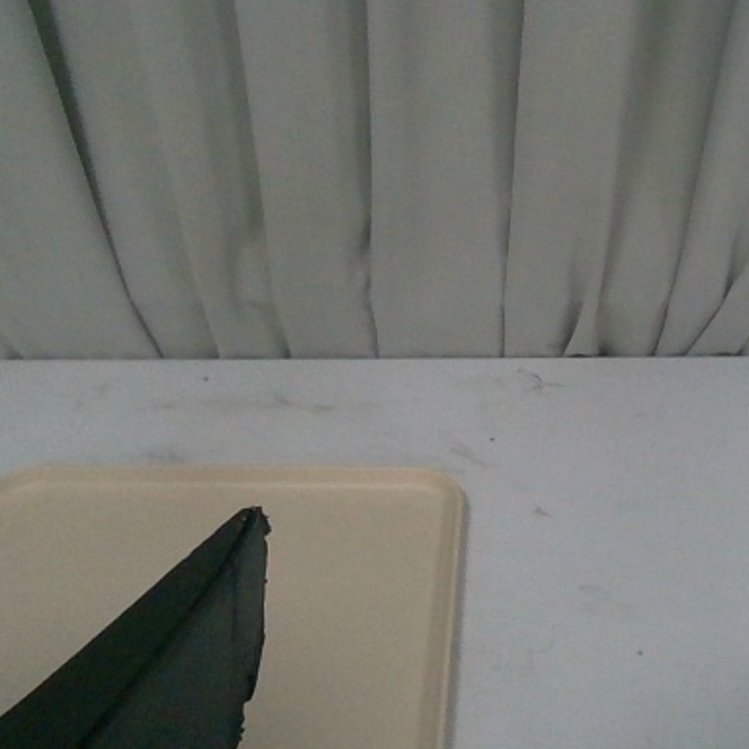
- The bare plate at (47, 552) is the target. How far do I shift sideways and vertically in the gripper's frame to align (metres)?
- 0.263 m left, then 0.260 m down
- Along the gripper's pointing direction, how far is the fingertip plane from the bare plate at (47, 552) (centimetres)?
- 24.6 cm
